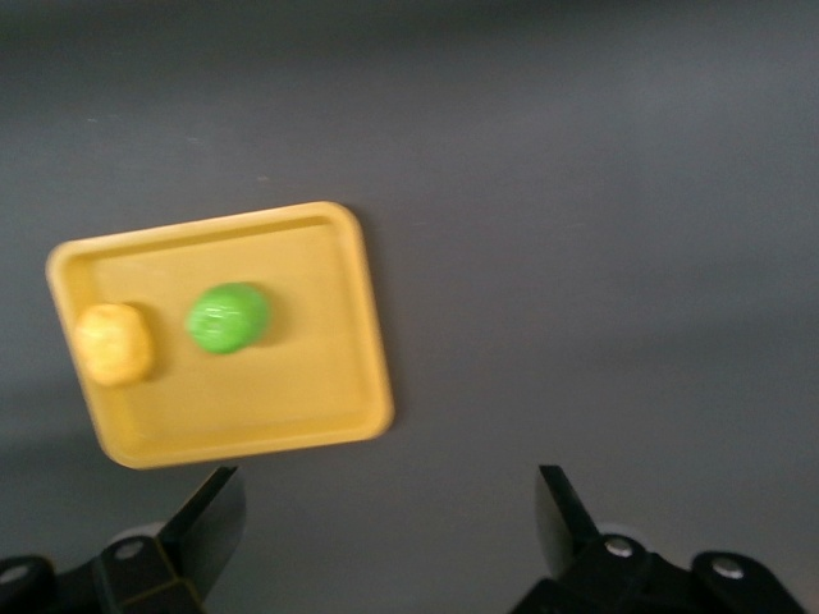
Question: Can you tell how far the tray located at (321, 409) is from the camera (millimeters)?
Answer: ~568 millimeters

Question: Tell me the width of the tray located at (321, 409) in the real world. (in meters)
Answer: ~0.331 meters

